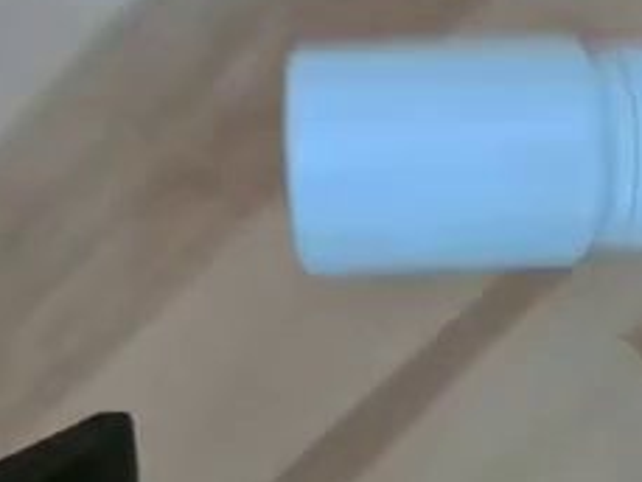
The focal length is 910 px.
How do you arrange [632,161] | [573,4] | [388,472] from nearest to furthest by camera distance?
[632,161]
[573,4]
[388,472]

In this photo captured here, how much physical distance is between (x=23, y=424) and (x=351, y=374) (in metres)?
0.073

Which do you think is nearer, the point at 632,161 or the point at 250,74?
the point at 632,161

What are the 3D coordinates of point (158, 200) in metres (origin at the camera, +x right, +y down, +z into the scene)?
(-0.033, -0.008, 0.192)

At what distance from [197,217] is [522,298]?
0.070 metres

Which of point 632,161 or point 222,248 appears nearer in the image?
point 632,161

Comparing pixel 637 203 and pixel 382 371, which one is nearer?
pixel 637 203

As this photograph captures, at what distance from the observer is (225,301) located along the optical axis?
19.5cm

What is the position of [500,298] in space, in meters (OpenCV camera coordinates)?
(0.038, 0.012, 0.190)

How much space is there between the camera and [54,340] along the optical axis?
0.199m

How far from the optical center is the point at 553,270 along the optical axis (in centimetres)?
18.8

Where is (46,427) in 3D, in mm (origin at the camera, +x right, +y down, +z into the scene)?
(-60, 41, 203)

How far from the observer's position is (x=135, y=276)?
7.69 inches

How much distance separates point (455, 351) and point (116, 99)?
0.087 meters

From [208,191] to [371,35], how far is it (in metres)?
0.046

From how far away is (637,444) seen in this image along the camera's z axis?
0.634 feet

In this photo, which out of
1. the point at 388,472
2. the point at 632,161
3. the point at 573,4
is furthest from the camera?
the point at 388,472

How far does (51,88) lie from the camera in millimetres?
189

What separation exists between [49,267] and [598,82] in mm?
118

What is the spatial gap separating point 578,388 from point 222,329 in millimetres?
78

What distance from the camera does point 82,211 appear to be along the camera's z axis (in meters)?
0.194

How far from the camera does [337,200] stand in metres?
0.151

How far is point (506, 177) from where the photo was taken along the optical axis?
148 mm
